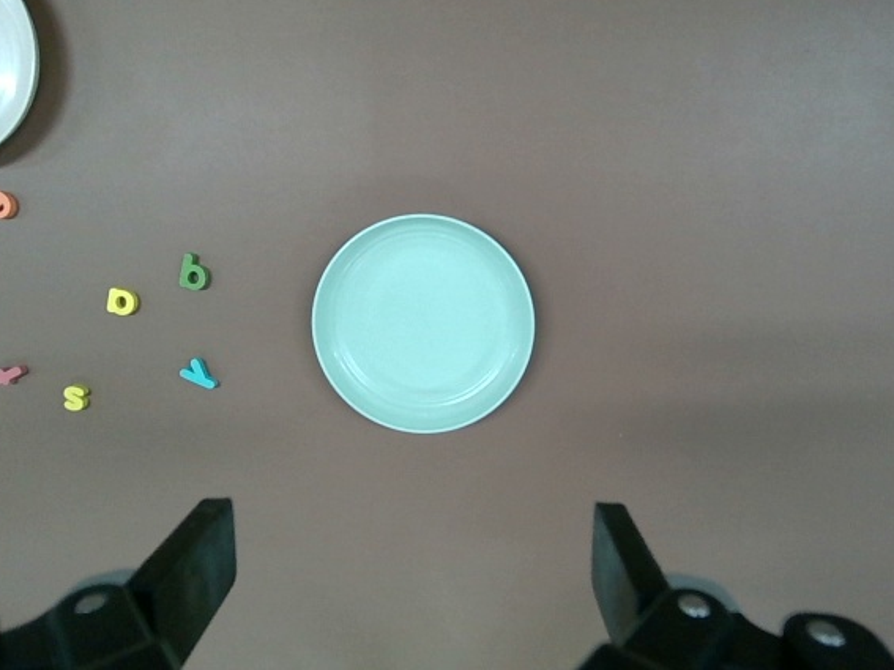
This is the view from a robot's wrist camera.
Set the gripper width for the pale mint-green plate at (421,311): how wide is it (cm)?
19.7 cm

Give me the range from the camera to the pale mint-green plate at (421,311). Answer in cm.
It's 56.1 cm away.

